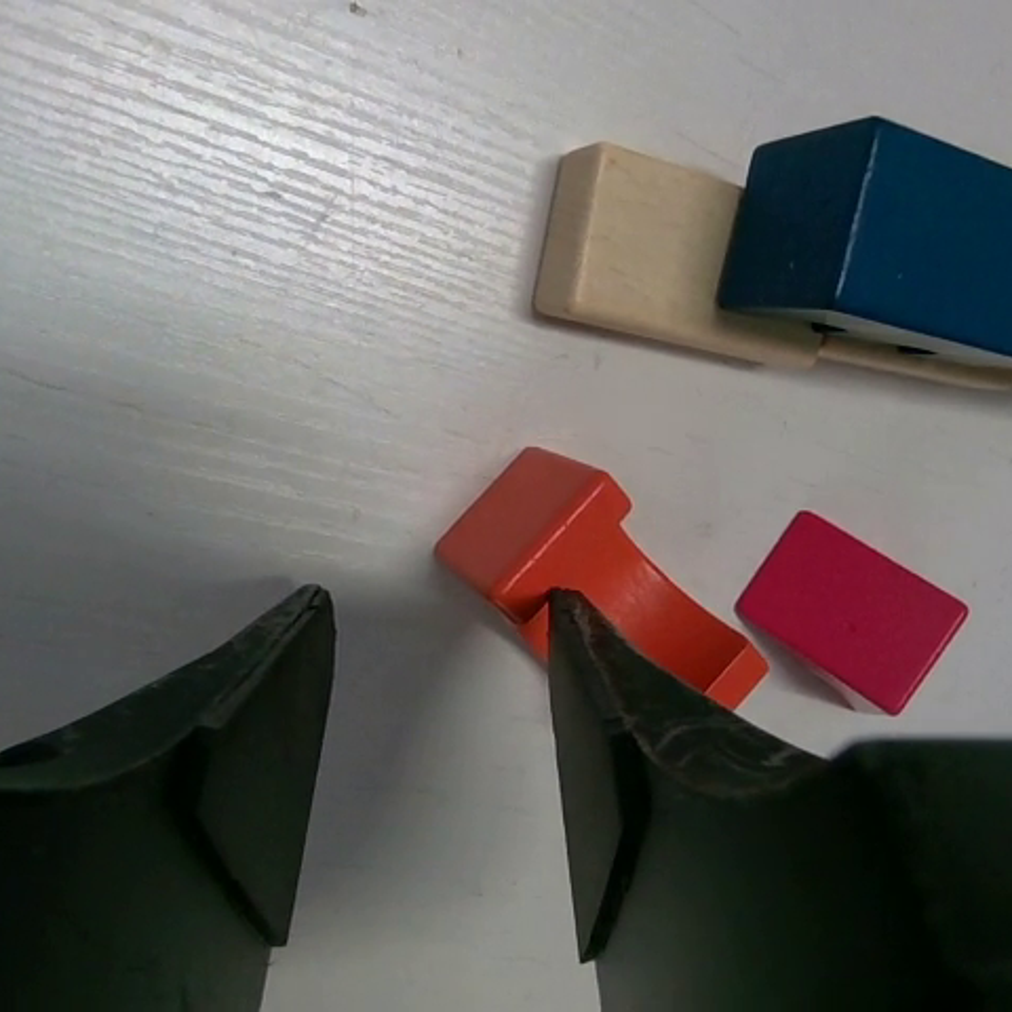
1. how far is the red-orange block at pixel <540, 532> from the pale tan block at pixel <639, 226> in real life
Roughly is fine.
Around 57 mm.
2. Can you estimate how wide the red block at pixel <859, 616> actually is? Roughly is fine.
Around 29 mm across.
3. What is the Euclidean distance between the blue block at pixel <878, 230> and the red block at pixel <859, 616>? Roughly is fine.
91 mm
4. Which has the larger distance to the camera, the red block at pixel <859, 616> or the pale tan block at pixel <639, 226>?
the red block
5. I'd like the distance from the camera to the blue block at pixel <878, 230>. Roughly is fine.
Somewhere near 129 mm.
